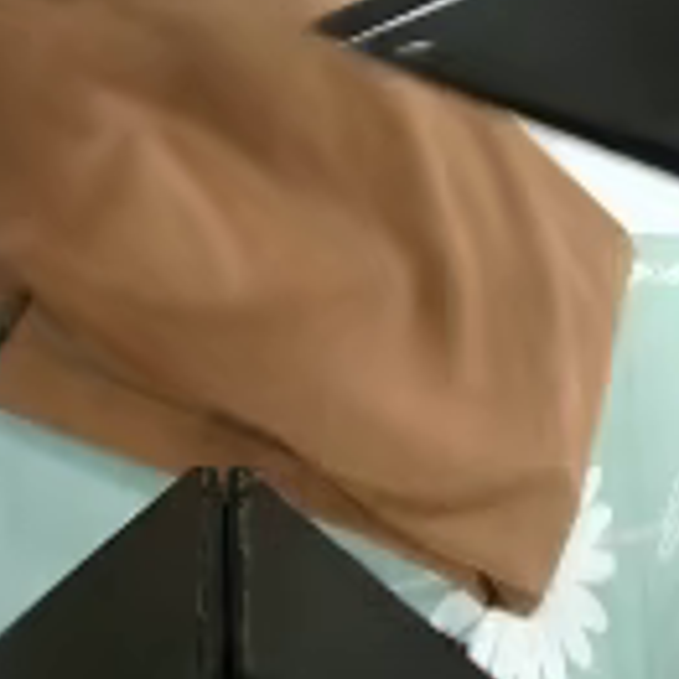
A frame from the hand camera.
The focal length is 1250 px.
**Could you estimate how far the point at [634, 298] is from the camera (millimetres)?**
~567 mm

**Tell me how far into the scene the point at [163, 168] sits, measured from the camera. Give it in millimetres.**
~387 mm

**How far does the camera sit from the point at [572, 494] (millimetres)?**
~509 mm

